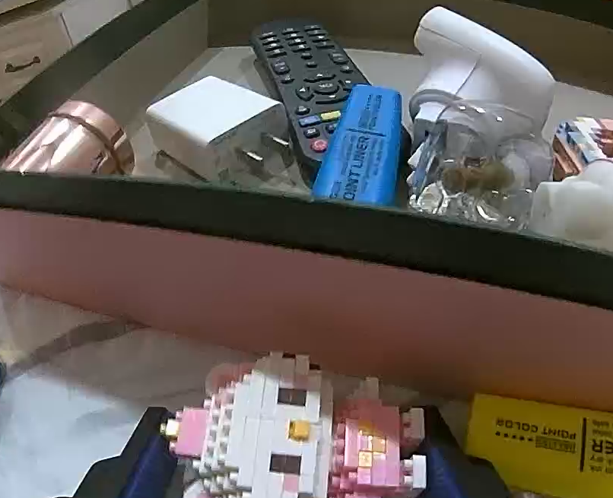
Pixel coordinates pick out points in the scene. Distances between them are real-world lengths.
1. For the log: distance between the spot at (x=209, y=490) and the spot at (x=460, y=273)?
It's about 7 cm.
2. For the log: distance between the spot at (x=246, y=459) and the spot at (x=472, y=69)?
It's about 14 cm.
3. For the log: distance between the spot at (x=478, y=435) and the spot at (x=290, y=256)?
It's about 6 cm.
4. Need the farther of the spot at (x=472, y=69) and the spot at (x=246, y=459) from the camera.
That's the spot at (x=472, y=69).
